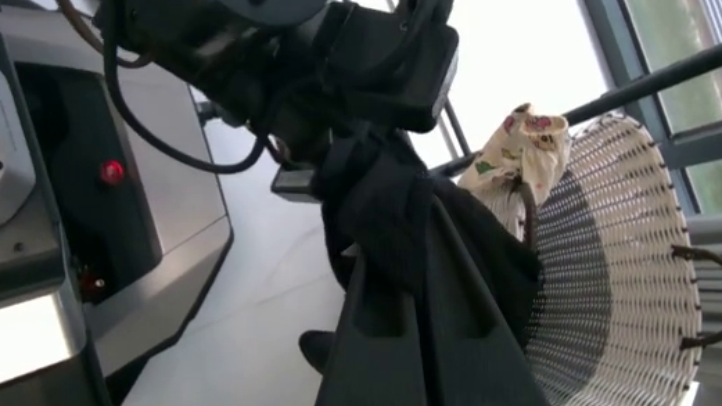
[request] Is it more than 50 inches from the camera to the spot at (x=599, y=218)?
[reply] No
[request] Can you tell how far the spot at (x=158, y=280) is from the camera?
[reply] Around 22.4 inches.
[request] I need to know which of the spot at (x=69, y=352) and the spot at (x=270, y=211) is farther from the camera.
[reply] The spot at (x=270, y=211) is farther.
